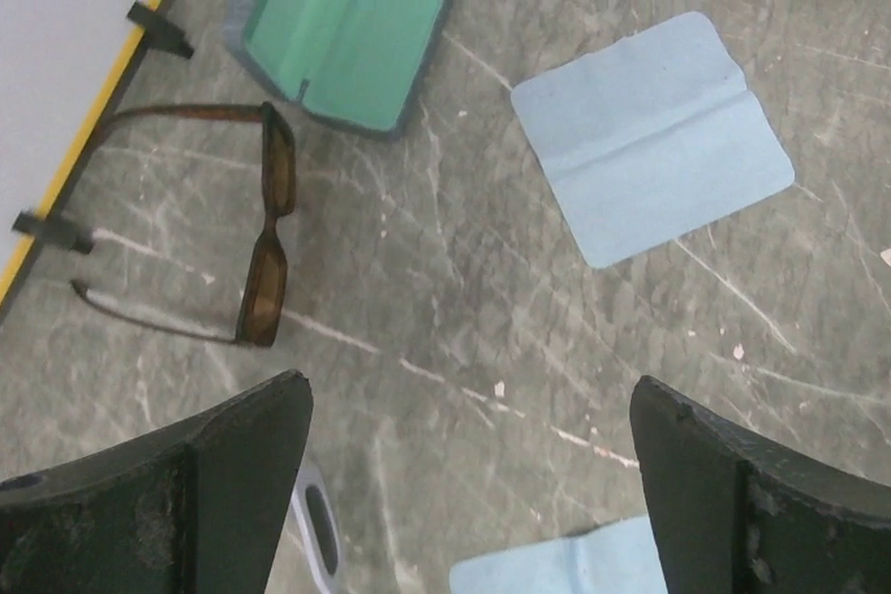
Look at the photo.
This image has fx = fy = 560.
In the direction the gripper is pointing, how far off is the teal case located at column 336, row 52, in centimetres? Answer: 28.0 cm.
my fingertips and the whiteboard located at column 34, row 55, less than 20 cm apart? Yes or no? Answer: No.
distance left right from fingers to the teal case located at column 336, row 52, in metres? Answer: 0.097 m to the left.
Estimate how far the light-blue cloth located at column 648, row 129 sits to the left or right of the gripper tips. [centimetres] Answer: 10.2 cm to the right.
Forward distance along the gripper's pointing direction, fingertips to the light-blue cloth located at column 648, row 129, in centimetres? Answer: 23.4 cm.
